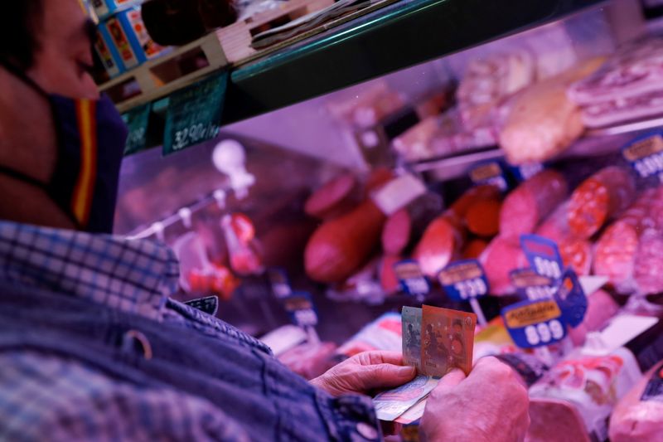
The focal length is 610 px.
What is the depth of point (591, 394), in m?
1.612
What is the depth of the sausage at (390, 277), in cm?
251.6
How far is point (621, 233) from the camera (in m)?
1.948
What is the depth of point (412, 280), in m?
2.279
